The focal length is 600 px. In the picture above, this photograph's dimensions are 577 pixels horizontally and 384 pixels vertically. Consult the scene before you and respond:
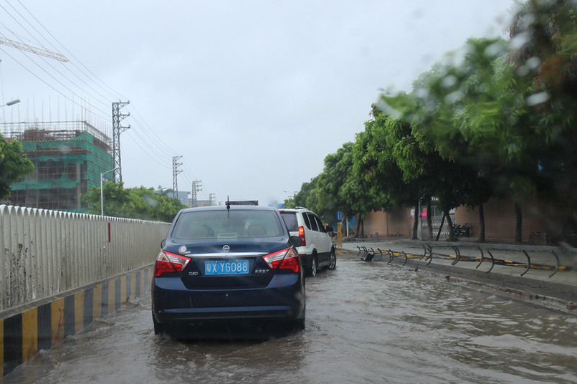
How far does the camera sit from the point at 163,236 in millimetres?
17125

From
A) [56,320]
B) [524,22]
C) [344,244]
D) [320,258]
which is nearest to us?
[56,320]

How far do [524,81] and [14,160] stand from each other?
3028cm

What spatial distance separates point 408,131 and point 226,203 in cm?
1744

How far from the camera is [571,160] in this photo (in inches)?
648

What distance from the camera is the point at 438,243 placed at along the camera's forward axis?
30979mm

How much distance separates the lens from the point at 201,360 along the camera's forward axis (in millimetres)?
5401

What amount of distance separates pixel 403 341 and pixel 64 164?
70.6 m

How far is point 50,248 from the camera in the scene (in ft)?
22.5

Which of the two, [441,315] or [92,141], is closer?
[441,315]

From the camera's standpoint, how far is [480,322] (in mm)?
7531

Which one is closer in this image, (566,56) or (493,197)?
(566,56)

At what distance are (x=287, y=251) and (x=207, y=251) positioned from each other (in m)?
0.83

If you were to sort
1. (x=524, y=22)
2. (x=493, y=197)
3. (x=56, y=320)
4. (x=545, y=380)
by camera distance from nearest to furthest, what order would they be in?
(x=545, y=380) < (x=56, y=320) < (x=524, y=22) < (x=493, y=197)

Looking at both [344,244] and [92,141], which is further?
[92,141]

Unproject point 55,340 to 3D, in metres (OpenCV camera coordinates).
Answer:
(-2.44, 1.56, 6.19)

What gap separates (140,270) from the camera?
1181cm

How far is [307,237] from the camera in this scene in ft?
41.9

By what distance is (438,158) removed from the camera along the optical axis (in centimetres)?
2483

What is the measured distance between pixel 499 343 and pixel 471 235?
32687 millimetres

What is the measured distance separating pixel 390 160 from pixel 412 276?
15.5m

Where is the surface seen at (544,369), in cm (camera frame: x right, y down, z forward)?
(215, 149, 507)

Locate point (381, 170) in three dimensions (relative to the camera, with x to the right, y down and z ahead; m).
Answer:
(4.88, -1.11, 31.47)
